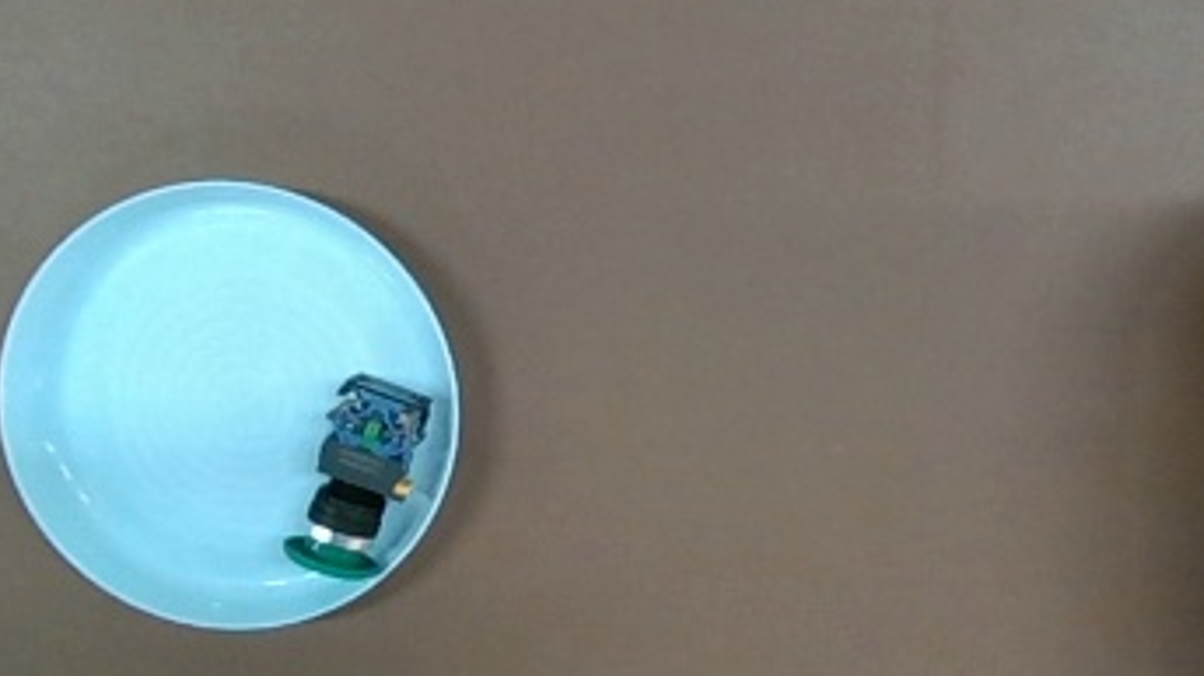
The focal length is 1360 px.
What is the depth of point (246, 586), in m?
0.57
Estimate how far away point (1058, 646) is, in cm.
59.4
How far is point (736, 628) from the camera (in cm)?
58.8
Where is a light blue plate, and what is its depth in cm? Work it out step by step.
Pixel: (187, 334)
Endpoints: (227, 183), (227, 628)
Size in the image = 628 - 183 = 445 px
Real size ≈ 18.4 cm
Distance = focal length * real size / size in the image = 1360 * 18.4 / 445 = 56.2 cm
